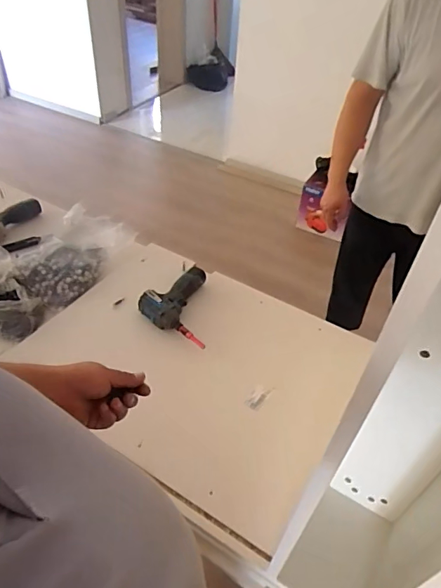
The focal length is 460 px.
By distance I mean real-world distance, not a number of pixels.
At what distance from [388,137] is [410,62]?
0.669 feet

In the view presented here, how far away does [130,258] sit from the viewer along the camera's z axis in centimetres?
133.5

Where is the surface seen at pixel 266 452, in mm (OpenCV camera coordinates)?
(88, 304, 861)

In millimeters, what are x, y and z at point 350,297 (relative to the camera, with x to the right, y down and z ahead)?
(480, 15, 1715)

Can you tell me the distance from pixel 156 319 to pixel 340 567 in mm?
641

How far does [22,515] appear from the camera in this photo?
0.263 meters

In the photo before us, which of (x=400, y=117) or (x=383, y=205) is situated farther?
(x=383, y=205)

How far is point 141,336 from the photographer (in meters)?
1.123

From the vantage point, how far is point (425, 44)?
1230 mm

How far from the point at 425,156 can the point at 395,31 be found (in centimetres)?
33.7

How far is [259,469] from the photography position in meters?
0.836

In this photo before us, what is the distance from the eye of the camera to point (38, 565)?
0.807 ft

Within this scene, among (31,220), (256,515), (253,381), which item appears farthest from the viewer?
(31,220)

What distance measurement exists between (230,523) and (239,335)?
0.457 m

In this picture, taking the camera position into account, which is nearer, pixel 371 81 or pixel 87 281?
pixel 87 281

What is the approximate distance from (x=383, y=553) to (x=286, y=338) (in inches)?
19.32

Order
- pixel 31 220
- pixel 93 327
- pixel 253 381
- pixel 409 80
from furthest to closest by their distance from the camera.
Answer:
1. pixel 31 220
2. pixel 409 80
3. pixel 93 327
4. pixel 253 381

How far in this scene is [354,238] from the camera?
65.06 inches

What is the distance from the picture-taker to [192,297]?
1.215 metres

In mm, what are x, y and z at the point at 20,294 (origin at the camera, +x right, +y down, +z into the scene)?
(-513, 1, 1154)

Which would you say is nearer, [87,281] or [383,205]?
[87,281]

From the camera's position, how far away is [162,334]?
113.6 cm

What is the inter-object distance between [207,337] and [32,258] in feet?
1.855
